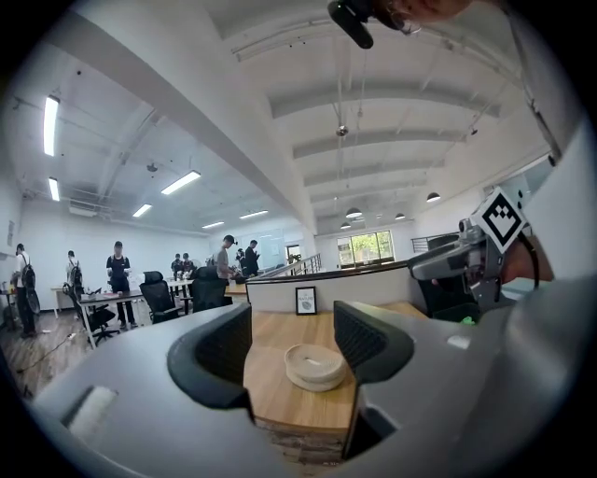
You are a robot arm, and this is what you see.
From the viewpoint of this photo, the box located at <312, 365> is 1.3 feet away.
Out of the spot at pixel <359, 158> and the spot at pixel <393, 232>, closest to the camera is the spot at pixel <359, 158>.
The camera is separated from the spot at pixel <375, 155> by 12.5 feet.
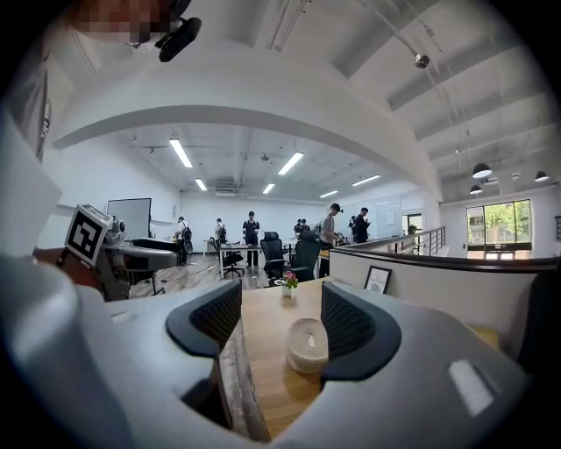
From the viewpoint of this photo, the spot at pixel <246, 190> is 18.7 feet away.
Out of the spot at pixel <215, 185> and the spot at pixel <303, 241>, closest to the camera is the spot at pixel <303, 241>.
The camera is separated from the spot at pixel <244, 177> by 17.4 feet.
